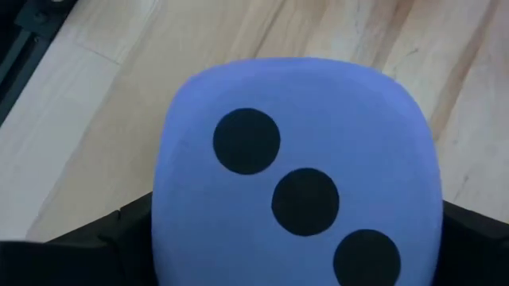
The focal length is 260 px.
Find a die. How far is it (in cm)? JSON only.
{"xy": [297, 199], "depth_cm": 6.3}
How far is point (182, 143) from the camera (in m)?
0.064
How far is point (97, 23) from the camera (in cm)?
15.3
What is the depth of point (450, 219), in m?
0.068
